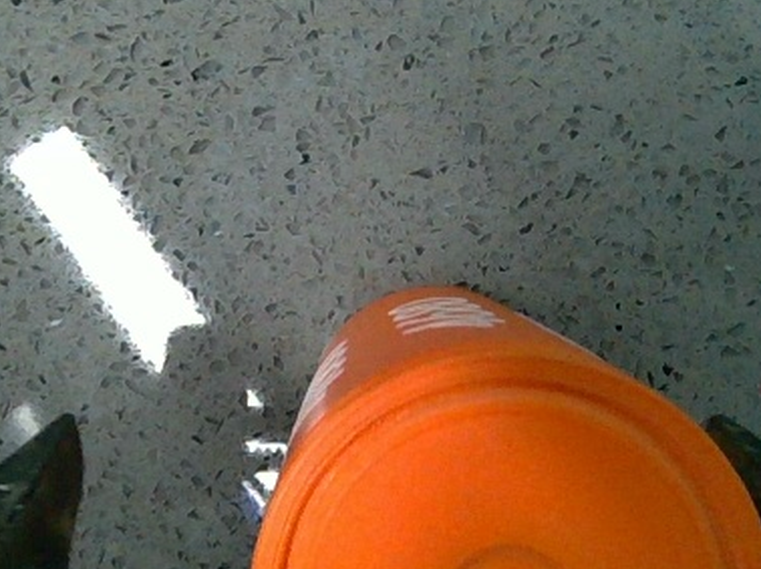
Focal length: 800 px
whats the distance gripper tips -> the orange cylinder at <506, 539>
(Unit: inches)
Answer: 1.4 in
